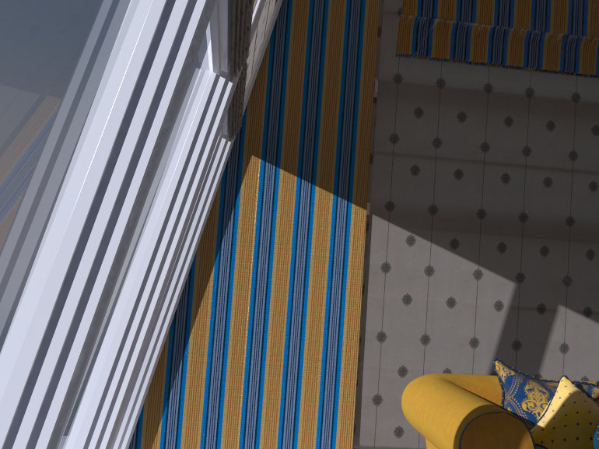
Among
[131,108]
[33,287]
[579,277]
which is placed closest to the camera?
[131,108]

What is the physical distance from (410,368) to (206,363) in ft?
4.56

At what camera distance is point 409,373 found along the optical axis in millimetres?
4718

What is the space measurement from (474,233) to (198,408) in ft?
7.34

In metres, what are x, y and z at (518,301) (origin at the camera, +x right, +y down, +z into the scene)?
(1.54, 0.54, 4.83)

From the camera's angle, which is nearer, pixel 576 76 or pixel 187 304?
pixel 187 304

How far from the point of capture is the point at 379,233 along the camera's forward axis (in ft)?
15.6

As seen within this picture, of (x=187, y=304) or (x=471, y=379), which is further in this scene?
(x=187, y=304)

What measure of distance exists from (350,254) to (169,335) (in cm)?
132

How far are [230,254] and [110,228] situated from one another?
3036 mm

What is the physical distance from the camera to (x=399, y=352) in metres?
4.72

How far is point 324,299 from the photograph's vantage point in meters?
4.66

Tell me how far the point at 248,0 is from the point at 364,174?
2.47m

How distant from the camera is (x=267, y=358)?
4593 millimetres

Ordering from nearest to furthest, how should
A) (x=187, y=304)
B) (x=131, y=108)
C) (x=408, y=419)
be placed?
1. (x=131, y=108)
2. (x=408, y=419)
3. (x=187, y=304)

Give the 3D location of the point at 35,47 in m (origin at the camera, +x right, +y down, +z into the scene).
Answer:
(-8.37, -5.59, 22.05)

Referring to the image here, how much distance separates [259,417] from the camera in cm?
456

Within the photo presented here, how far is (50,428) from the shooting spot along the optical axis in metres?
1.54

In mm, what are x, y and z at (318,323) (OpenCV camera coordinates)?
(129, 667, 4646)

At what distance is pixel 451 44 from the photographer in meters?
4.84

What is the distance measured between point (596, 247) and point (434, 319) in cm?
130

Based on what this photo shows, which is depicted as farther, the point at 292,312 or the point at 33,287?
the point at 33,287

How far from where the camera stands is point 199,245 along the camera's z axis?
460cm
